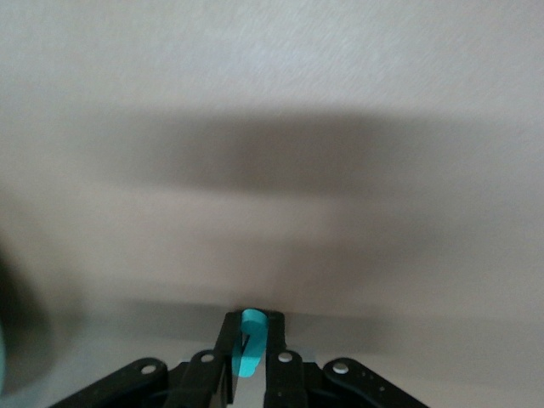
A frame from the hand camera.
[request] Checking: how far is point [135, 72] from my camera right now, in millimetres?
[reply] 125
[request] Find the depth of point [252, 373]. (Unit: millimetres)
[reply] 155
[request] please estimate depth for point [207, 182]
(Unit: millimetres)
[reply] 137
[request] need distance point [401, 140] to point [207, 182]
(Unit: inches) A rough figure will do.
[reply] 3
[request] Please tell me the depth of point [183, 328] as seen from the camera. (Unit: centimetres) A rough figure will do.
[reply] 16
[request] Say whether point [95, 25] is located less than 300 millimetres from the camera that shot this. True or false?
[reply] true
